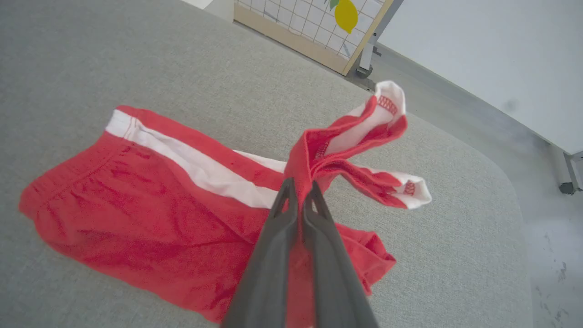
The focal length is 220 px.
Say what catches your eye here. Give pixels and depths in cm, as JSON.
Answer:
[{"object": "red shorts", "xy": [137, 204], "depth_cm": 17.4}]

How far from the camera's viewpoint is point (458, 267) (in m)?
0.27

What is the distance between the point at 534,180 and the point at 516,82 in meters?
0.47

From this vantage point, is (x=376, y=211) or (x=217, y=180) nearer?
(x=217, y=180)

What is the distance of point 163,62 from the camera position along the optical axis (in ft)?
0.86

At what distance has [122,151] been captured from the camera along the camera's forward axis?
18.6cm

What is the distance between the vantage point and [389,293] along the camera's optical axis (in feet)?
0.76

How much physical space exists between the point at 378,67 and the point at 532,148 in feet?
2.82

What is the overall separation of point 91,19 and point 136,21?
1.96 inches

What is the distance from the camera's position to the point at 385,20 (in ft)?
2.42

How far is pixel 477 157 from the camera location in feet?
1.24

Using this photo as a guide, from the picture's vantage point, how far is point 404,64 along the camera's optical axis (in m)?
0.90

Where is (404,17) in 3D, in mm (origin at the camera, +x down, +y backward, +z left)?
(-498, -762, -387)

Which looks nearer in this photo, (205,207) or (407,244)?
(205,207)

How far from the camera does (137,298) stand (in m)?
0.18

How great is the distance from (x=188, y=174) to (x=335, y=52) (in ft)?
2.54

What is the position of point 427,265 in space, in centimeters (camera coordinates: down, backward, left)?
(11.9, -25.6, -15.7)
